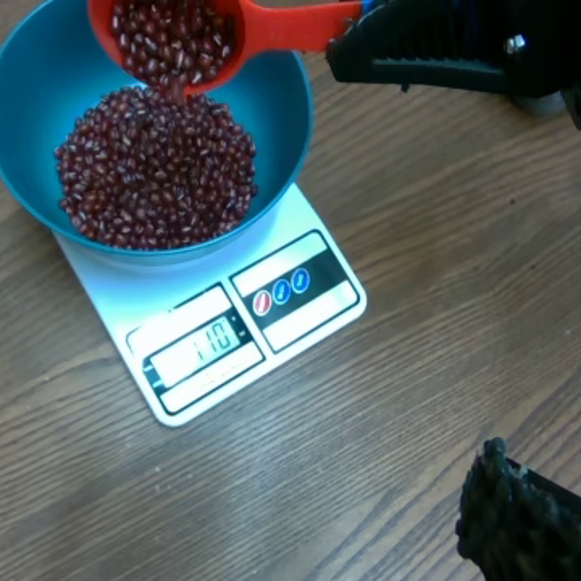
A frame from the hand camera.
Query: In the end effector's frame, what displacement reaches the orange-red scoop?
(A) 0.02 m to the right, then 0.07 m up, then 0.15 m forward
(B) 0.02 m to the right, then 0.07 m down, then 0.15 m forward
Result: (A) 0.02 m to the right, then 0.07 m up, then 0.15 m forward
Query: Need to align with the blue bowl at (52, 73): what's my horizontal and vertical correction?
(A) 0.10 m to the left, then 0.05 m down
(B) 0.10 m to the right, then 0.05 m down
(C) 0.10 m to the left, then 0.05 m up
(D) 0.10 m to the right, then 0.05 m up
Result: (C) 0.10 m to the left, then 0.05 m up
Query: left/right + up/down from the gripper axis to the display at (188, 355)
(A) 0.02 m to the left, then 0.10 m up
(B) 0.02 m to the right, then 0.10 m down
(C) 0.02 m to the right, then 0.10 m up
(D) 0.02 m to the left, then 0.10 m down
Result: (D) 0.02 m to the left, then 0.10 m down
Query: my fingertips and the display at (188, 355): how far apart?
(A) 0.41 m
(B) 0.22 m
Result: (B) 0.22 m
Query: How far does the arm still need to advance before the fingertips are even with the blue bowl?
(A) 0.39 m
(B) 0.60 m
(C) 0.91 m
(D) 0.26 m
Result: (D) 0.26 m
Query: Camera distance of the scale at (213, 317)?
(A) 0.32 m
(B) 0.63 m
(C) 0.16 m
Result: (A) 0.32 m
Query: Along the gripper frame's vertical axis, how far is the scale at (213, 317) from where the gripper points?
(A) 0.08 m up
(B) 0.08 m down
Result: (B) 0.08 m down
